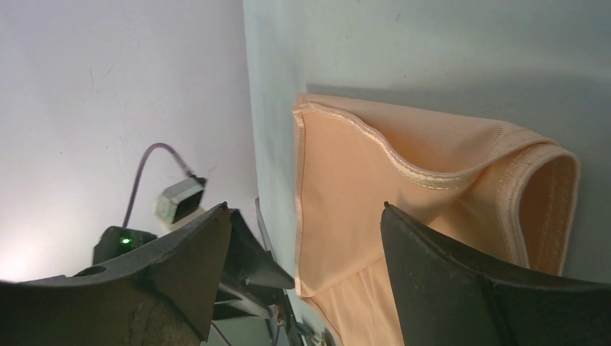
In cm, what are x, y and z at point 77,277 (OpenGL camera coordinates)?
(-4.8, -2.2, -6.5)

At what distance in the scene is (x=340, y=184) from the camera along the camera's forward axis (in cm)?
24.0

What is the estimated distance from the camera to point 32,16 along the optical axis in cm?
59.1

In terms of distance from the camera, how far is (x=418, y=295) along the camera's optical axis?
9.9cm

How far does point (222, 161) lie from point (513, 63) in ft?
2.69

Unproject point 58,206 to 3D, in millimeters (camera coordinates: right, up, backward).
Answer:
(-630, -84, -776)

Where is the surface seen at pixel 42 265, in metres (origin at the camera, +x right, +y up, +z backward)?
(-0.721, -0.251, -0.835)

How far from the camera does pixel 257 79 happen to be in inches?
22.89

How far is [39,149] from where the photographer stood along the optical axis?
0.70 metres

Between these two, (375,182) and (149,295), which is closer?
(149,295)

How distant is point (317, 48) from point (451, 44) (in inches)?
6.24

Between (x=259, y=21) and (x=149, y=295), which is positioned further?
(x=259, y=21)

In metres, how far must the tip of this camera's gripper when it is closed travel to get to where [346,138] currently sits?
0.08

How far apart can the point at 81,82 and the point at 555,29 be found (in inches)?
32.43

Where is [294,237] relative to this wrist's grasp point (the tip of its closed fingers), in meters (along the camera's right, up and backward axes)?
(-0.020, -0.081, -0.326)

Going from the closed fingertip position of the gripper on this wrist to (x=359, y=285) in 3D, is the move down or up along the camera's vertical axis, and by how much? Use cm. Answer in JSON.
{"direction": "down", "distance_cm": 7.1}

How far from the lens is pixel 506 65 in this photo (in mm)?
101

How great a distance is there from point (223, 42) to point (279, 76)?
39.1 cm

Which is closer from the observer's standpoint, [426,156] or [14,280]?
[426,156]

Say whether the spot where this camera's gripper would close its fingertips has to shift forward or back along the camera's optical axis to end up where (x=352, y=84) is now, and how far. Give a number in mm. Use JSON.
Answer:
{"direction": "forward", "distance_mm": 59}

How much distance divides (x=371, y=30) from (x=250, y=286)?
337mm

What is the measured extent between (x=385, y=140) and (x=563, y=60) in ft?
0.25

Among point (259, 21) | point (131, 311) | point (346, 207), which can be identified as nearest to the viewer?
point (131, 311)

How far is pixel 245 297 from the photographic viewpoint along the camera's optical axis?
1.092 feet

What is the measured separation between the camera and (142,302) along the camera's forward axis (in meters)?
0.07

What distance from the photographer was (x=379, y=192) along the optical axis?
7.16 inches

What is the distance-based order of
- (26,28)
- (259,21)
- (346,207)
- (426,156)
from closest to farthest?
1. (426,156)
2. (346,207)
3. (259,21)
4. (26,28)
